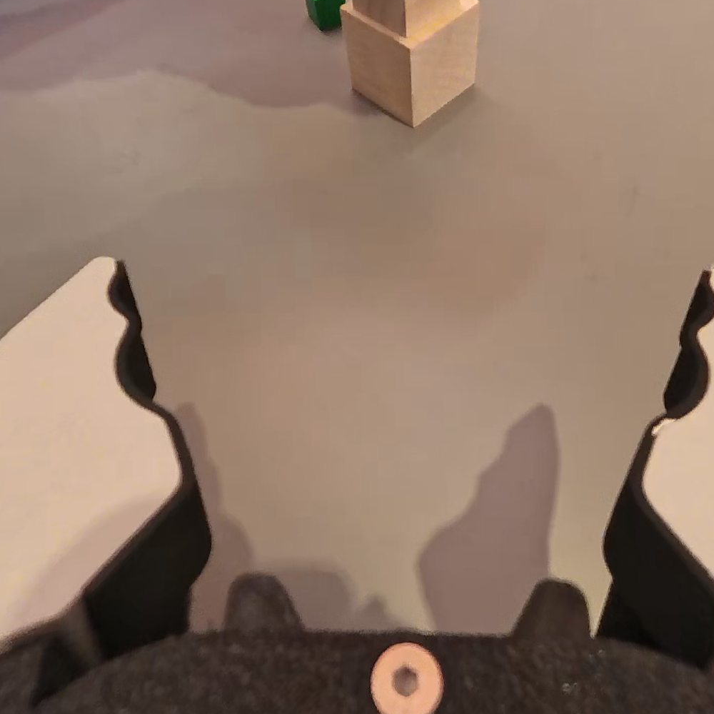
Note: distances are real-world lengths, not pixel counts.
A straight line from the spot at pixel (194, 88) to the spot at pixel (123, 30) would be 0.083 metres long.
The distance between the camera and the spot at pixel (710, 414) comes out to 0.079 metres.
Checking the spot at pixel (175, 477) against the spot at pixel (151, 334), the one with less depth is the spot at pixel (175, 477).
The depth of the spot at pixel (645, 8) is 0.321 metres.
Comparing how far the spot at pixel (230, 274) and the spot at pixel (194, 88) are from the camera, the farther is the spot at pixel (194, 88).
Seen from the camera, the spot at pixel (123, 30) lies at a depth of 0.365 metres.
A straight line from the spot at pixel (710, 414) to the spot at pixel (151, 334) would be 0.234 metres long.
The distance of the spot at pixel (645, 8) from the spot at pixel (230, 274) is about 0.303 metres.
